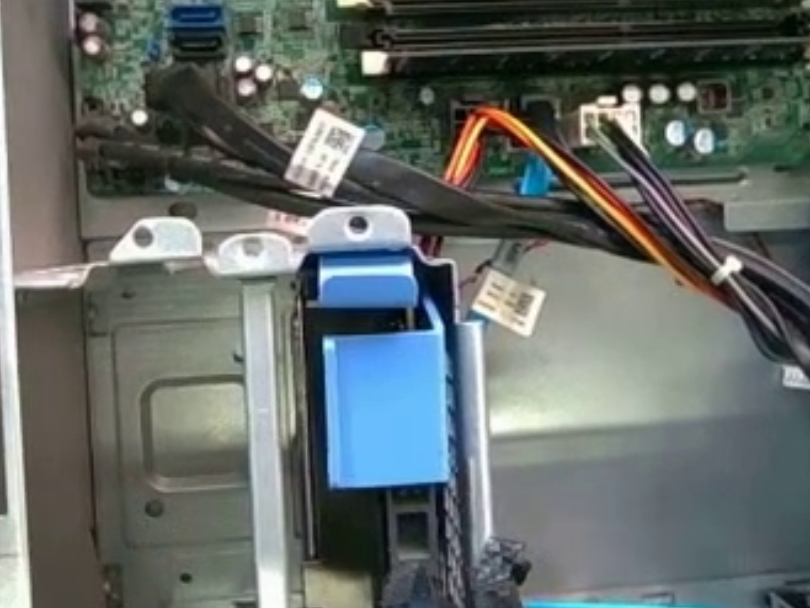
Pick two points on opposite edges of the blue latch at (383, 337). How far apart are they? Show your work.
Real span ~ 4.0 cm
Endpoints: (379, 251), (391, 485)
Span in pixels = sqrt((391 - 379)**2 + (485 - 251)**2) = 234 px
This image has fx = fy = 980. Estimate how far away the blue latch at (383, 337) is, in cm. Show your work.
Depth = focal length * real span / span in pixels = 980 * 4.0 / 234 = 16.8 cm
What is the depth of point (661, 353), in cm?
33.4
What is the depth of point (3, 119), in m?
0.154
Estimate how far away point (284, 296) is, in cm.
17.2
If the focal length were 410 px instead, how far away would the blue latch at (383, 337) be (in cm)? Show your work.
Depth = focal length * real span / span in pixels = 410 * 4.0 / 234 = 7.0 cm
